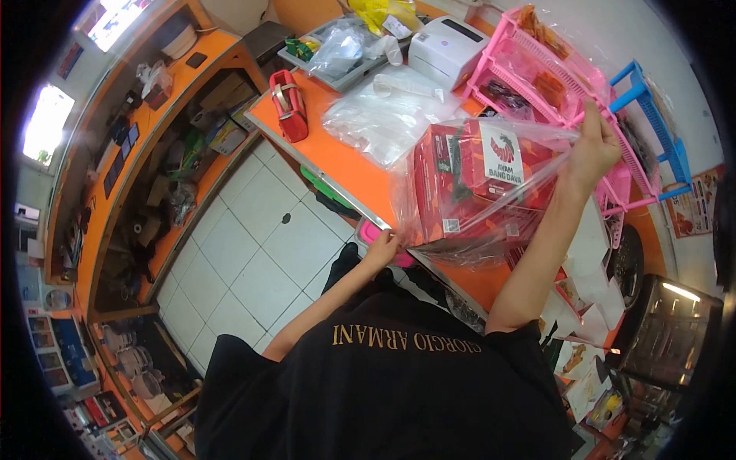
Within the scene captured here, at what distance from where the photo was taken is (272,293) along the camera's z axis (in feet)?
4.519

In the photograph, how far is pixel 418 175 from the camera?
35.7 centimetres

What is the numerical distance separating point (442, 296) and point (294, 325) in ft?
3.513

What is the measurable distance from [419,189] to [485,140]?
0.132 m

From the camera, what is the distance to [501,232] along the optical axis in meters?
0.313

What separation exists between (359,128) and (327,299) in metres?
0.391

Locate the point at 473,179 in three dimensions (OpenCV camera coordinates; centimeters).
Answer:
(11.8, -6.1, 25.2)

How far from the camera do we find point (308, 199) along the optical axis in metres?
1.481

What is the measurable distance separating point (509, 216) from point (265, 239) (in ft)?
4.771

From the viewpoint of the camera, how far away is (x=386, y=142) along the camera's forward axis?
55.0 cm

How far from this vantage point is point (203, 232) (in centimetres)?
143.0

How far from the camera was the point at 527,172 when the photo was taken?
261 mm

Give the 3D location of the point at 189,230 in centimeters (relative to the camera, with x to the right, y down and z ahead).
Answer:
(-138.0, -1.0, 136.9)

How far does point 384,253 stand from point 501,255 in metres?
0.321

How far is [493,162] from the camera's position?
256 mm

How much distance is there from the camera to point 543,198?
10.16 inches

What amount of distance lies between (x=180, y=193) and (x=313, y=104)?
1.260 metres

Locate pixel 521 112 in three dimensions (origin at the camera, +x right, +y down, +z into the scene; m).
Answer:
(0.472, -0.378, 0.564)
